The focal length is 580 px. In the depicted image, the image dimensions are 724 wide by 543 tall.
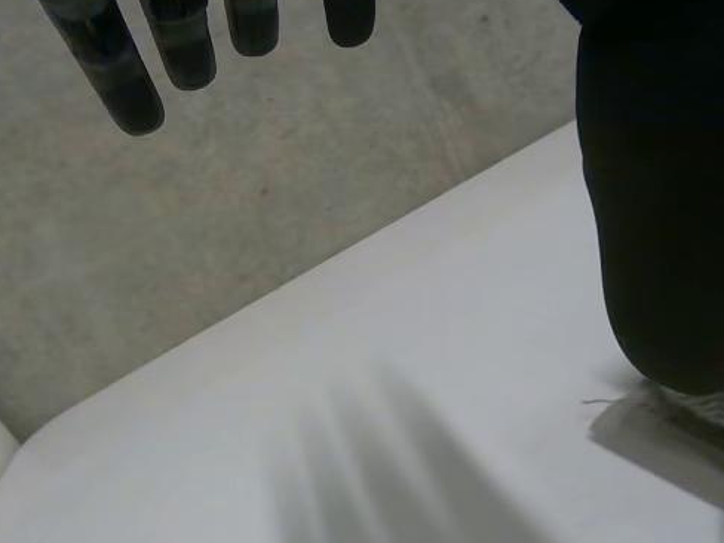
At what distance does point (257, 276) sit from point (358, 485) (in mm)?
371

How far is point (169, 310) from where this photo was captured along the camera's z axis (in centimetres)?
63.4

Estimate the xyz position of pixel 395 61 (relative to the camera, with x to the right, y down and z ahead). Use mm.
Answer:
(36, -228, 630)

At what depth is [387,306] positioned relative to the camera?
482mm

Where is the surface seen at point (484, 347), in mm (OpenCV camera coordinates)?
(77, 48, 367)

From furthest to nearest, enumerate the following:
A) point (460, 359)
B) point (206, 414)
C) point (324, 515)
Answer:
point (206, 414) → point (460, 359) → point (324, 515)

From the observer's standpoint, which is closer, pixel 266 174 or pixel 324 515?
pixel 324 515

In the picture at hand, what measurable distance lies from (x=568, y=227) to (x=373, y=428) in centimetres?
23.4

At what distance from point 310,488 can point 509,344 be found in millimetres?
146

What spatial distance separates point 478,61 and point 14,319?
0.569m

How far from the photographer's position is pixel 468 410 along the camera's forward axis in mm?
324

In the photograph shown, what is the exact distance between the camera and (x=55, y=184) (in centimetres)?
58.0

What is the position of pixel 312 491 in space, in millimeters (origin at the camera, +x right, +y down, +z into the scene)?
(-27, 122, 323)

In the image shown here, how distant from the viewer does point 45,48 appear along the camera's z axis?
0.550 m

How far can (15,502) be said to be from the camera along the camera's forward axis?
1.599ft

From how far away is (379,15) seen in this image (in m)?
0.615

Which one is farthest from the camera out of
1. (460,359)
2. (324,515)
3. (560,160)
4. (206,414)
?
(560,160)

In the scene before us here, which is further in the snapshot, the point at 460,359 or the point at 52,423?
the point at 52,423

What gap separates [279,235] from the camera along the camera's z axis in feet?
2.109

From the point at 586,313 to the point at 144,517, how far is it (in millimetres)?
308

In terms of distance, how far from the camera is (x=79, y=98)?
1.859 feet

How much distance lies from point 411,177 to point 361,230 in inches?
3.31

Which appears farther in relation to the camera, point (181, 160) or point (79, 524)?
point (181, 160)
